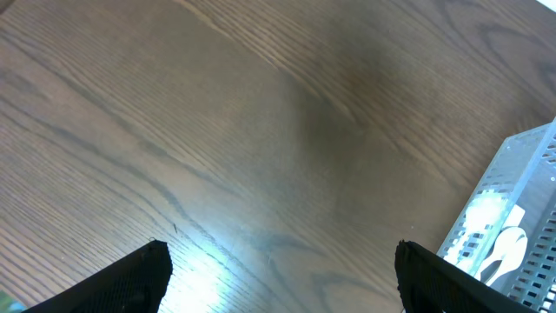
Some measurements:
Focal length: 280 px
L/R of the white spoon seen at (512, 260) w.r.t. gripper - right
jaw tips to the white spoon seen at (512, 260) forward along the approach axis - 20.9 cm
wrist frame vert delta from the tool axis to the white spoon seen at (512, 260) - down: 22.1 cm
